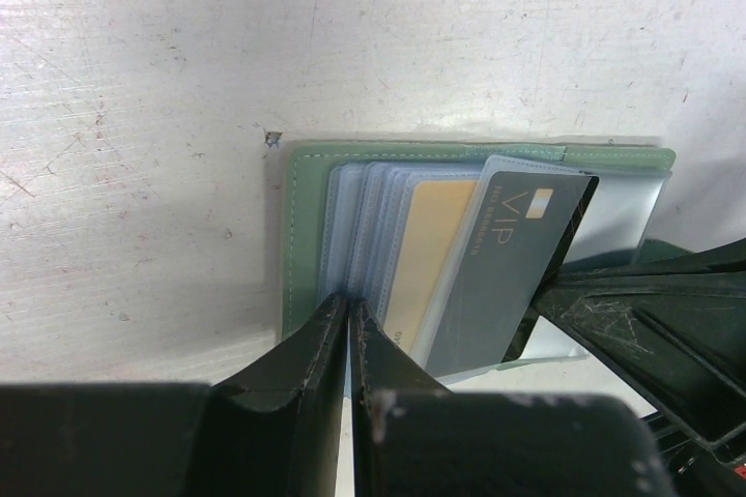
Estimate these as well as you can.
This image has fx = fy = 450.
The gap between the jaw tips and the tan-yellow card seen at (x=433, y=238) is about 3.6 centimeters.
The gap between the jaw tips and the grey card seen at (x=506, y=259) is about 6.1 centimeters.
